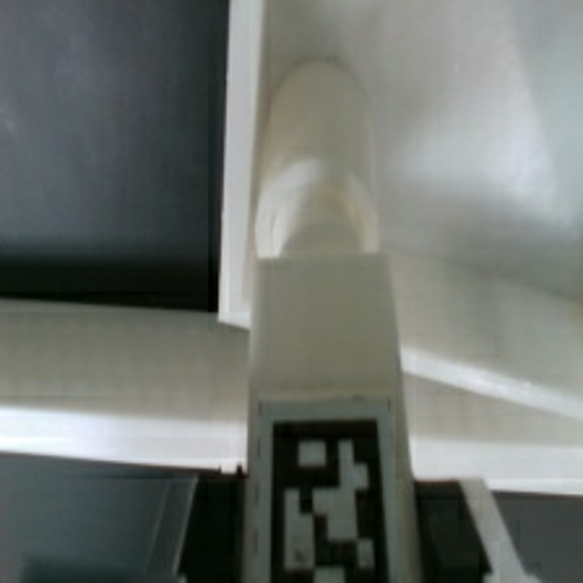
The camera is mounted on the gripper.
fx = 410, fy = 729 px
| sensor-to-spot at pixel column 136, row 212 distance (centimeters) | 15 |
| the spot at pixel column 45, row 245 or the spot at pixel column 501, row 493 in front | spot at pixel column 45, row 245 |
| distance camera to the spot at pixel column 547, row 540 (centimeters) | 25 |
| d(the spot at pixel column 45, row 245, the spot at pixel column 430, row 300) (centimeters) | 14 |
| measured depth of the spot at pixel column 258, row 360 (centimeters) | 7 |
